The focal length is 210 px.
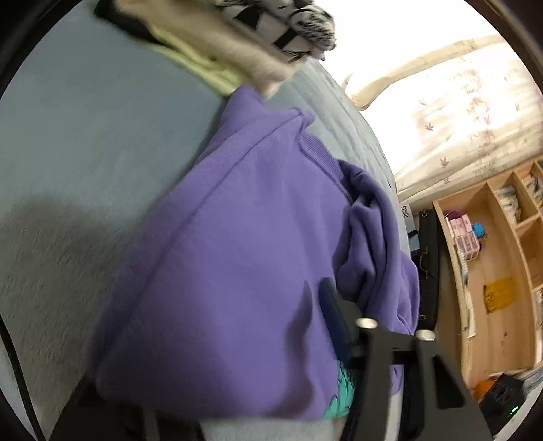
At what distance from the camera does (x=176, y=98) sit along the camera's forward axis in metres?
0.13

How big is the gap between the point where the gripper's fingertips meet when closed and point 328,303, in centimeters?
4.4

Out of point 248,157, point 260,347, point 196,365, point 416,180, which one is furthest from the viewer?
point 416,180

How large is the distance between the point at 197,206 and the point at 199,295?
0.127 feet

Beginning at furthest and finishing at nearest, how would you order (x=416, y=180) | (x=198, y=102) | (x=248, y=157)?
(x=416, y=180)
(x=198, y=102)
(x=248, y=157)

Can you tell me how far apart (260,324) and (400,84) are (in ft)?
4.05

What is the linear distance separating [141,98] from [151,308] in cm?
14.1

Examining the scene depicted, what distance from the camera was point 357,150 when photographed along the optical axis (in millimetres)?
506

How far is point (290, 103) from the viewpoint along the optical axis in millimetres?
291

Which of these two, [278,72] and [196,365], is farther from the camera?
[278,72]

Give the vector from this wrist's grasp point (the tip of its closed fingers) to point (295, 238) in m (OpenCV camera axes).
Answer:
(0.016, -0.030, 0.002)

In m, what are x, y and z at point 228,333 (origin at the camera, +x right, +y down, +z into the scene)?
(-0.017, 0.042, 0.077)

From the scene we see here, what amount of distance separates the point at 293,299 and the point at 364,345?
0.165ft

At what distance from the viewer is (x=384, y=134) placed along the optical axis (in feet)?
3.39

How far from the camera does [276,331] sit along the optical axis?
96mm

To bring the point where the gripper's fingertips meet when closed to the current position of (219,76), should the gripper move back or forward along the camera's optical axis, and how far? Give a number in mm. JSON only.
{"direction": "forward", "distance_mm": 37}

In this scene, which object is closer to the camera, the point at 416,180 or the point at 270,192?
the point at 270,192

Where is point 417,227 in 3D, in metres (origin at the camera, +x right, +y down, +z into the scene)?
(0.954, -0.020, 1.111)

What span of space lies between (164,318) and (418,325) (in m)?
1.22

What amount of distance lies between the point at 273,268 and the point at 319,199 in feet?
0.28

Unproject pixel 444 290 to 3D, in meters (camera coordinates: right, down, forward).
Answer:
(1.050, 0.361, 0.892)

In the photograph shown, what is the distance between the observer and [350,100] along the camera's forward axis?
895 mm

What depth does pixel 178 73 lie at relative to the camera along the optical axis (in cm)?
14.1

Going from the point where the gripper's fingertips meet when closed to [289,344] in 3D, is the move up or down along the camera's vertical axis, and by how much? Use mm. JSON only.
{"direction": "down", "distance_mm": 26}

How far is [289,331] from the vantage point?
10.2 cm

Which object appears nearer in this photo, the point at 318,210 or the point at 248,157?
the point at 248,157

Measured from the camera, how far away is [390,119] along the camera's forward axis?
3.073 feet
